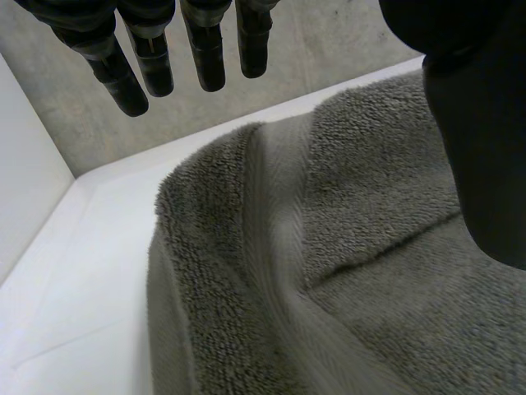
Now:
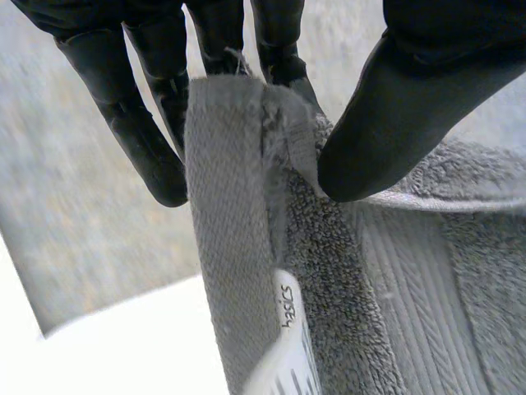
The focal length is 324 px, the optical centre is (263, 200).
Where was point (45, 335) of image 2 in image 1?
[76, 179]
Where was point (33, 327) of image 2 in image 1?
[65, 170]
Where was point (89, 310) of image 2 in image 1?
[111, 158]
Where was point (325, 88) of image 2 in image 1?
out of view
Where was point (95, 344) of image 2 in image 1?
[122, 177]
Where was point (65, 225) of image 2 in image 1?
[75, 76]
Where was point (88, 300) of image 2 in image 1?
[108, 149]
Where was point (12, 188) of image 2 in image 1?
[15, 33]
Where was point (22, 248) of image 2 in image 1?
[39, 97]
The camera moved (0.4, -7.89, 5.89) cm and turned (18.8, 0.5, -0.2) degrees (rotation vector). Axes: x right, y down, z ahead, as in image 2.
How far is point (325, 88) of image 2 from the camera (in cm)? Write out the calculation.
Same point in image 1: out of view, so can't triangulate
Estimated depth ≈ 74.1 cm
